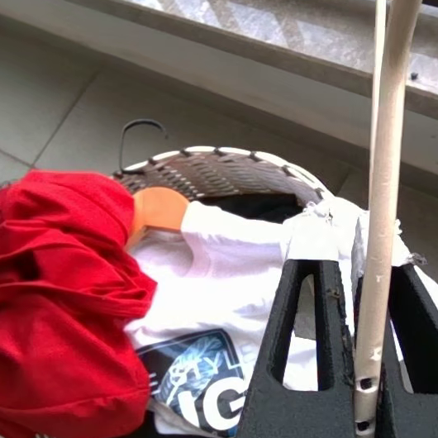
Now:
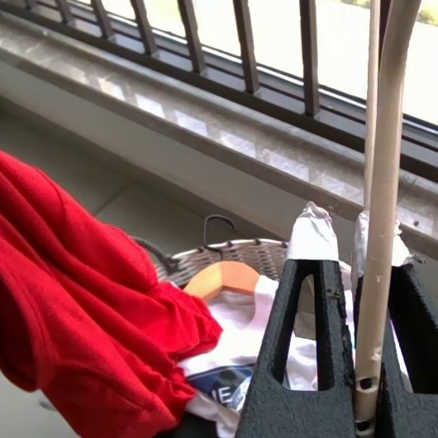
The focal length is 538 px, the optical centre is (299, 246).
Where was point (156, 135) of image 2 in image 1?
[85, 8]
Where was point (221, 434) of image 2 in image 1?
[161, 429]
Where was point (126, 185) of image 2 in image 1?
[93, 73]
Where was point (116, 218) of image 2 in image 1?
[89, 116]
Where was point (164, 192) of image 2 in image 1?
[133, 74]
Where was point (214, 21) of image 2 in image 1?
out of view
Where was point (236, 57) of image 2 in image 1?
out of view
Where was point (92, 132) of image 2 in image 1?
[33, 16]
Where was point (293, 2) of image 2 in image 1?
out of view
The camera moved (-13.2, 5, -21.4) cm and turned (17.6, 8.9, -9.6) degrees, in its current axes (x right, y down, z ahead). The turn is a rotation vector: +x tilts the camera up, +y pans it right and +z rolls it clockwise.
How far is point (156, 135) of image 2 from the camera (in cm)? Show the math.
Same point in image 1: (85, 8)
Lens distortion: small
Corrected for the turn = (85, 8) rotated by (-17.6, -8.9, 9.6) degrees = (36, 140)
Parallax in x = 36 - 156 = -120 px
Pixels from centre = 36 - 299 = -263 px
Depth = (focal length * move right - pixels from centre * move ahead) / parallax = (538 * (-13.2) - (-263) * (-21.4)) / (-120) = (-7101.6 - 5628.2) / (-120) = -12729.8 / (-120) = 106.1 cm
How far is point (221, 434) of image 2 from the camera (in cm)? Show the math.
Same point in image 1: (161, 429)
Lens distortion: small
Corrected for the turn = (161, 429) rotated by (-17.6, -8.9, 9.6) degrees = (-19, 620)
Parallax in x = -19 - 221 = -240 px
Pixels from centre = -19 - 299 = -318 px
Depth = (focal length * move right - pixels from centre * move ahead) / parallax = (538 * (-13.2) - (-318) * (-21.4)) / (-240) = (-7101.6 - 6805.2) / (-240) = -13906.8 / (-240) = 57.9 cm
